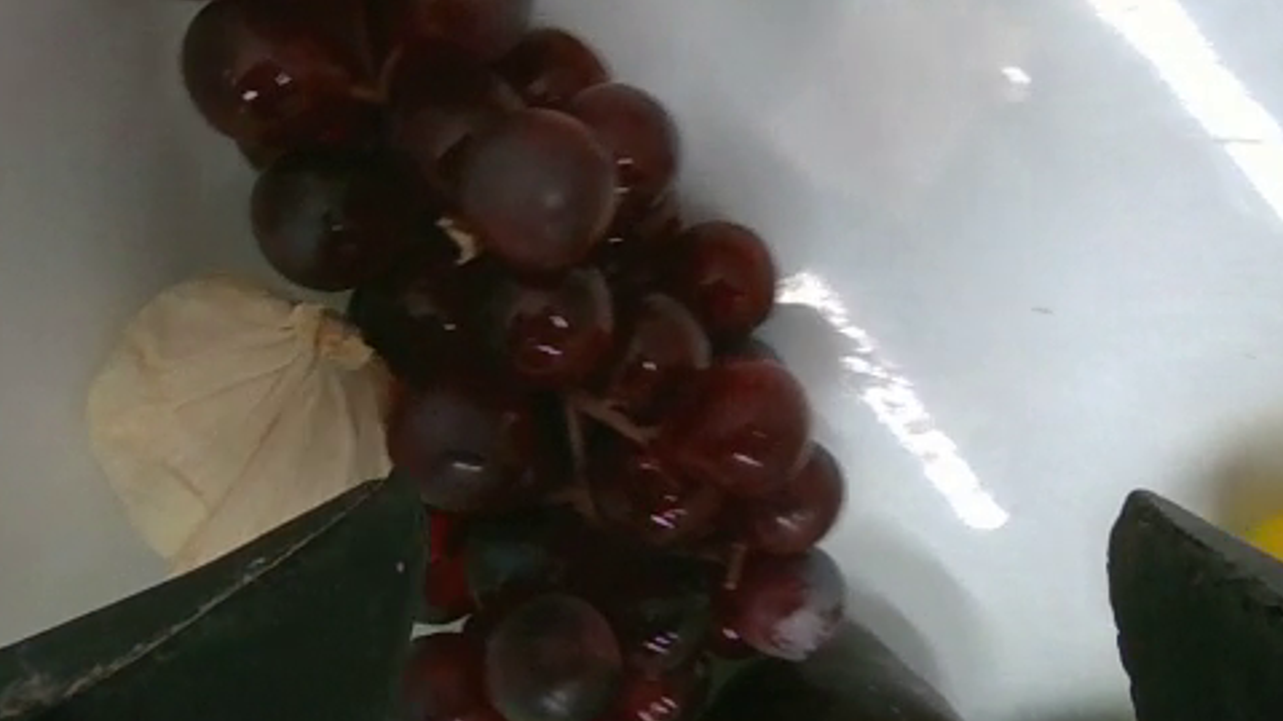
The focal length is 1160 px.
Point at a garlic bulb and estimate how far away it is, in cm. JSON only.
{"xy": [231, 416], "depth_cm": 15.8}
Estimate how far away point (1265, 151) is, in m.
0.190
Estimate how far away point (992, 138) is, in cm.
19.1
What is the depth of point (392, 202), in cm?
15.8
